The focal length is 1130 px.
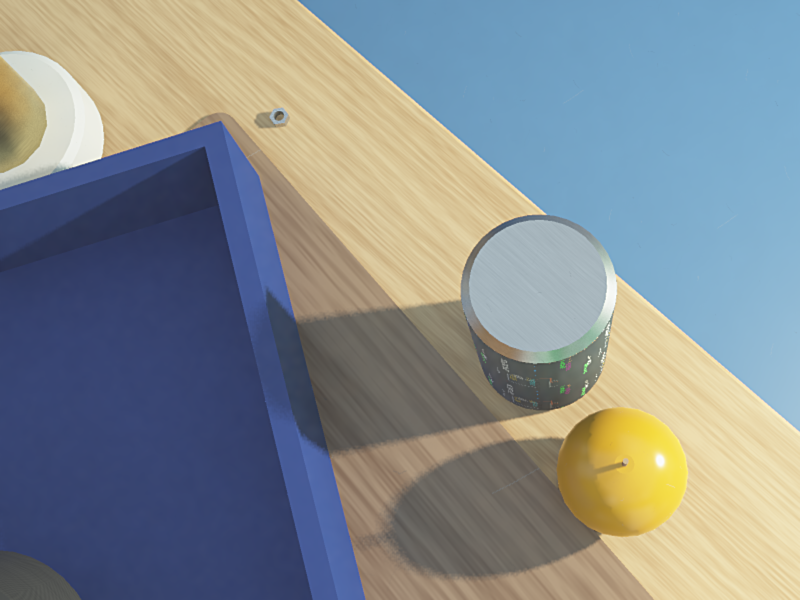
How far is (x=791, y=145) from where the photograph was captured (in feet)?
4.142

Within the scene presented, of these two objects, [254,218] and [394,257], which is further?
[394,257]

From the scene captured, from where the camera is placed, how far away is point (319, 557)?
50.2 cm

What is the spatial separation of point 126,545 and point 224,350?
114 millimetres

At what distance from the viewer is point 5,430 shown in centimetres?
61.6

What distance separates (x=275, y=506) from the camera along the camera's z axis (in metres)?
0.584

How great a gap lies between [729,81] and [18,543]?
0.981 metres

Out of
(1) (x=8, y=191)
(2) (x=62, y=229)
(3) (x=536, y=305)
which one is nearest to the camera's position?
(3) (x=536, y=305)

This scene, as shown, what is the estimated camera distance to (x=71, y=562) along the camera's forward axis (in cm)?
59.1

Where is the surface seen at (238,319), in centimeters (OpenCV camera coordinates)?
(-8.8, 1.1, 61.4)

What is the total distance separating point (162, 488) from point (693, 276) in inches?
31.21

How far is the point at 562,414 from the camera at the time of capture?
0.582m

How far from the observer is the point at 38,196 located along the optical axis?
570mm

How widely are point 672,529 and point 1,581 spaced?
0.316m

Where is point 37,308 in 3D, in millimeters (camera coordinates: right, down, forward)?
(-203, 5, 632)

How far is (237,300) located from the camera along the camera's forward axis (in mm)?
617

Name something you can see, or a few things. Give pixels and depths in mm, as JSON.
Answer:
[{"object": "can", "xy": [540, 309], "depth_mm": 473}]

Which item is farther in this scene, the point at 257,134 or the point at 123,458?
the point at 257,134
